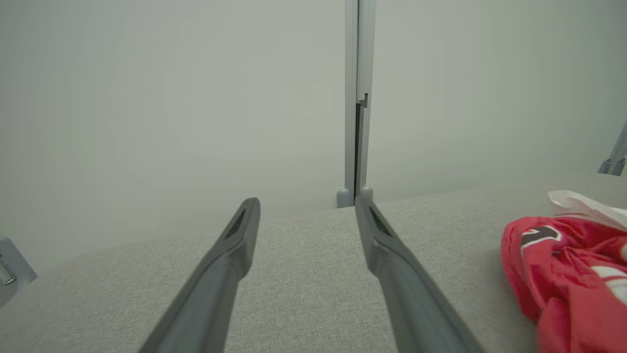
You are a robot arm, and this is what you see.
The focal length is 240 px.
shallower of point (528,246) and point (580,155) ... point (528,246)
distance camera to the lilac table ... not in this picture
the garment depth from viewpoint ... 168 mm
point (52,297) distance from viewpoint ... 266 mm
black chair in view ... 0
